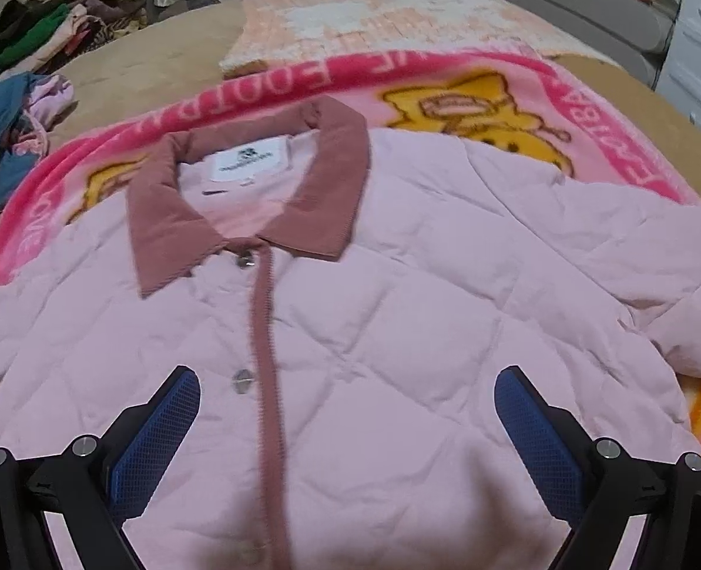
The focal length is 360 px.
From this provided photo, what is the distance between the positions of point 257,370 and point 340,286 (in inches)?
2.93

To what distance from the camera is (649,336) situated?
0.556 feet

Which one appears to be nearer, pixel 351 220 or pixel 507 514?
pixel 507 514

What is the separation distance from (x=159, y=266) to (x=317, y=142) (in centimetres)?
17.0

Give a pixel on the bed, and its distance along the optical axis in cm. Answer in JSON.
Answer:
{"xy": [157, 50], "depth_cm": 74.6}

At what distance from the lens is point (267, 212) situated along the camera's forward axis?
0.904ft

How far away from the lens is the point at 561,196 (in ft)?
0.81

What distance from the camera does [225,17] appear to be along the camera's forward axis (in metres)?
0.84

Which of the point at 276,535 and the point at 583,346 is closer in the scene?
the point at 276,535

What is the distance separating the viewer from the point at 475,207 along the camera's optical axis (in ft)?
0.82

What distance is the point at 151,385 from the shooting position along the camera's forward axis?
20.4cm

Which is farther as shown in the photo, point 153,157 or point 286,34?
point 286,34

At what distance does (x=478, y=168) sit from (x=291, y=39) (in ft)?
1.79

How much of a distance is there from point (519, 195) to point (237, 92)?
352mm

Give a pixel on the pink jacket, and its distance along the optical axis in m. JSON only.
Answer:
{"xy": [404, 344], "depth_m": 0.205}

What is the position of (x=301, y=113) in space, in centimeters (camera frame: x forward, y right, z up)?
(34.4, -5.1, 17.7)

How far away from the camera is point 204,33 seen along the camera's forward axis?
2.483 feet

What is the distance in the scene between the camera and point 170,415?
0.09m

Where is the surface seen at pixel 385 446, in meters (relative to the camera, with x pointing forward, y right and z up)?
(0.174, 0.018, -0.084)
